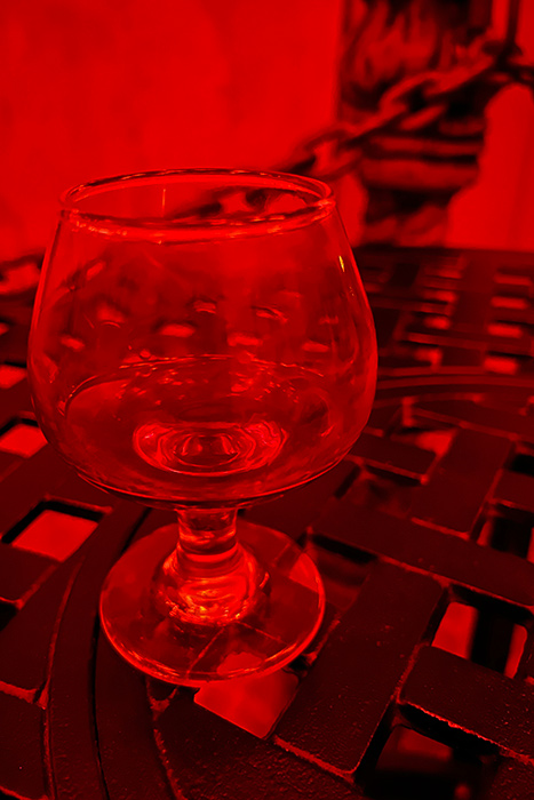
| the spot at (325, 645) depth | 25.0 cm |
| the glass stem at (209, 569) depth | 26.8 cm |
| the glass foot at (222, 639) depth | 25.5 cm |
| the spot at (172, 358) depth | 29.7 cm |
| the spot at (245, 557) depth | 27.9 cm |
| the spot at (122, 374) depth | 28.5 cm |
